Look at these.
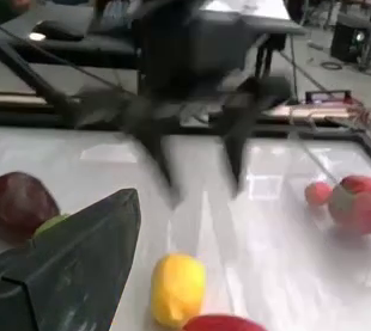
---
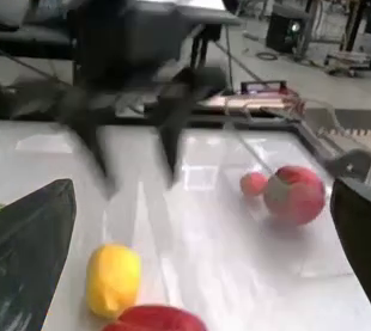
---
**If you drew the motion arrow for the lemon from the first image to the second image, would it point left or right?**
left

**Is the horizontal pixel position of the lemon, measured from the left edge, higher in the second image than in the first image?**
no

